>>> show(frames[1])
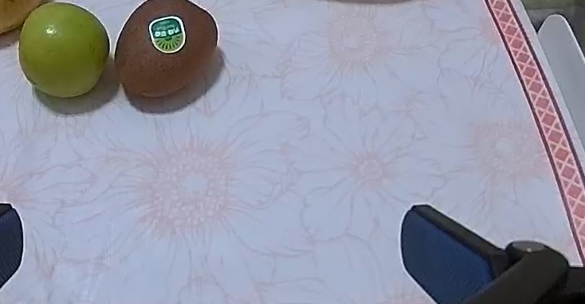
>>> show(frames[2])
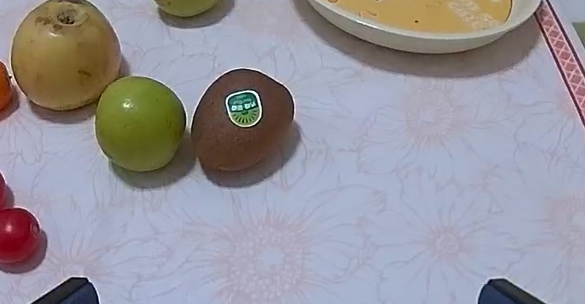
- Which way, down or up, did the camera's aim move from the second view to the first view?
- down
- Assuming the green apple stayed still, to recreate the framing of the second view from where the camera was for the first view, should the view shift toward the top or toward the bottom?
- toward the top
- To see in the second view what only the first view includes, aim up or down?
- down
